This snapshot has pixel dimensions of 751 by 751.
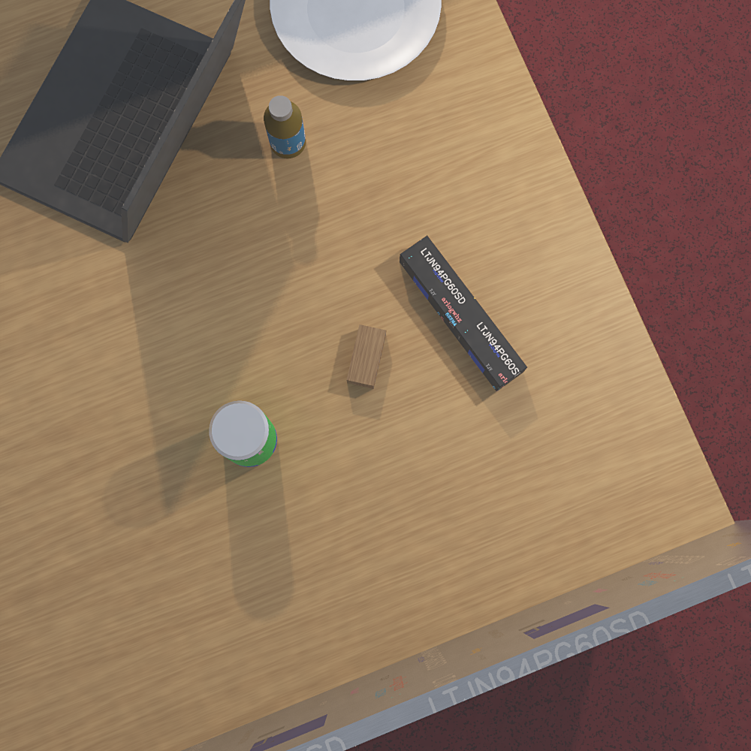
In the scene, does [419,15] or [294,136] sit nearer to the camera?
[294,136]

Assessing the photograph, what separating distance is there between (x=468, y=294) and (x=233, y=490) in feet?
1.340

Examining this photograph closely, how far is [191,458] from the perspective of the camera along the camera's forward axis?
4.291 feet

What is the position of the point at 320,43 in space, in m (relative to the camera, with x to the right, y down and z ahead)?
(-0.080, -0.479, 1.408)

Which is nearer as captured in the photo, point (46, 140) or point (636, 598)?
point (636, 598)

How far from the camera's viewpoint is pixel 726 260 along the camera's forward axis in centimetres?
209.3

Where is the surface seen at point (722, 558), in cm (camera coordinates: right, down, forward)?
(36.5, 19.3, 102.6)

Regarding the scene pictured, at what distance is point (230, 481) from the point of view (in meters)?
1.302

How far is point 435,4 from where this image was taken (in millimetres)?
1403

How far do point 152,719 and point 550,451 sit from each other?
62.3cm

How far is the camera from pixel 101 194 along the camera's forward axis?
1362 millimetres

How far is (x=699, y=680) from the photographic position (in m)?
1.940

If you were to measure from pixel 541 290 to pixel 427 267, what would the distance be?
16.6cm

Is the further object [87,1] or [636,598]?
[87,1]

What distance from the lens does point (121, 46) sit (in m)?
1.401

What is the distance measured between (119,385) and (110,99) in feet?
1.350

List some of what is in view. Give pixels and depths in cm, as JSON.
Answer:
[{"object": "box", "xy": [462, 313], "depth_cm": 130.2}, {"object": "block", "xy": [366, 357], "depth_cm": 130.5}]

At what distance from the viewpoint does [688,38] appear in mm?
2185
